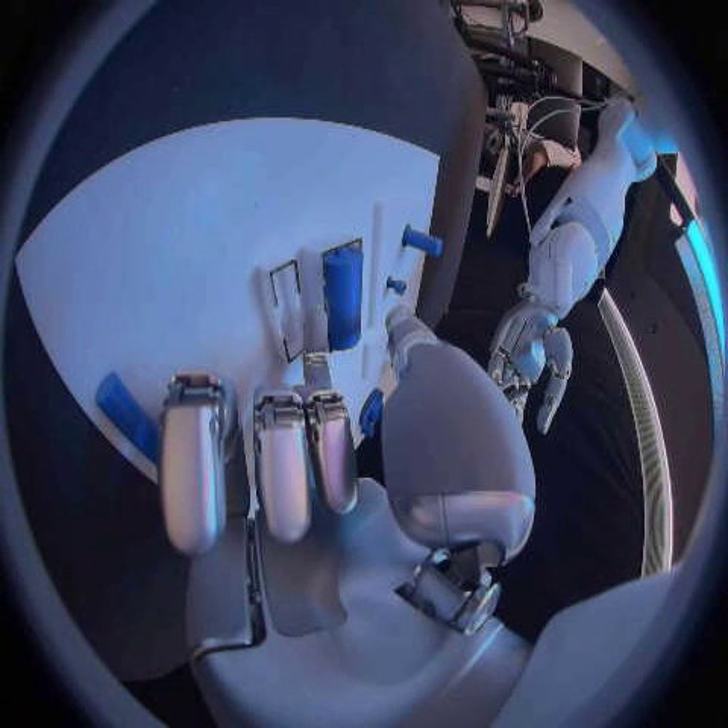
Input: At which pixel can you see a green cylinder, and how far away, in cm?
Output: I'd need a view that shows the green cylinder, and this one doesn't.
Input: Point to a blue cylinder, then give the depth in cm.
Output: (345, 296), 14 cm
Input: Distance of the spot at pixel (416, 214) relative to the spot at pixel (498, 199)?
Output: Roughly 135 cm.
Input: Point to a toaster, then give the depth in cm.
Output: There isn't a toaster in this view.
Input: Going by depth from the camera, is the spot at pixel (326, 169) the nearer one relative to the spot at pixel (357, 175)?
Output: yes
Input: Give the pixel coordinates of a blue peg.
Output: (422, 241)
